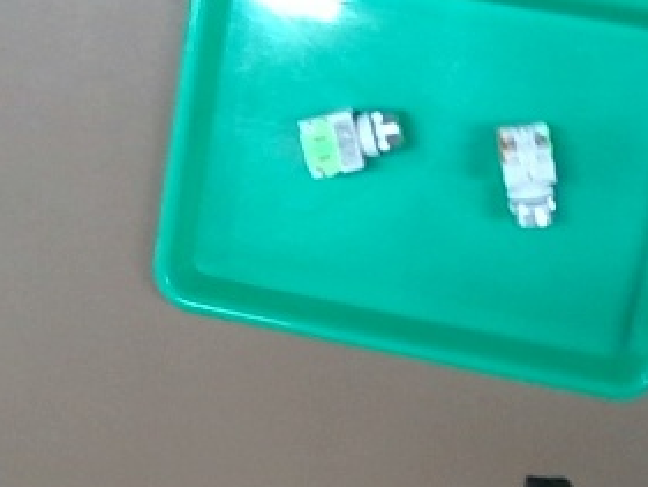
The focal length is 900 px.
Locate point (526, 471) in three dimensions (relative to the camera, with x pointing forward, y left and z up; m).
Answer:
(0.622, -0.139, -0.156)

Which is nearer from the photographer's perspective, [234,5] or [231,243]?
[234,5]

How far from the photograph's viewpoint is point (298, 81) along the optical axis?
581 millimetres

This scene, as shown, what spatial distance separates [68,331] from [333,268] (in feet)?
0.65

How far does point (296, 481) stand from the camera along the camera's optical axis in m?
0.64

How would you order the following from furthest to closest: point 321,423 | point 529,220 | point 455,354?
1. point 321,423
2. point 455,354
3. point 529,220

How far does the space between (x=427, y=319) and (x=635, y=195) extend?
157 millimetres

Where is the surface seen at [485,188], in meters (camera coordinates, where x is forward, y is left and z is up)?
(0.582, -0.105, 0.036)

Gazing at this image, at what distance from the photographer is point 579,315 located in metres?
0.59

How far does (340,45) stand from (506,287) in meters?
0.19

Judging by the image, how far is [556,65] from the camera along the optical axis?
55.9cm

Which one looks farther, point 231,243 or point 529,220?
point 231,243

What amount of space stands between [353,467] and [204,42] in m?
0.31

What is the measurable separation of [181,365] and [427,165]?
223mm

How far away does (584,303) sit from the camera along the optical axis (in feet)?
1.94

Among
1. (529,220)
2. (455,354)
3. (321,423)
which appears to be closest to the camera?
(529,220)

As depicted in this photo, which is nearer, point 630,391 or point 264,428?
point 630,391

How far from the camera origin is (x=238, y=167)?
0.60 metres

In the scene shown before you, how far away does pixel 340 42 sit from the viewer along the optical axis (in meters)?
0.57

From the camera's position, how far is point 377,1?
56.3 centimetres

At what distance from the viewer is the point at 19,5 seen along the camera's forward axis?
1.942 ft

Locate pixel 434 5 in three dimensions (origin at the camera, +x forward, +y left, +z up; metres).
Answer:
(0.560, -0.070, 0.151)

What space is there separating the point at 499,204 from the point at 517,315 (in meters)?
0.08
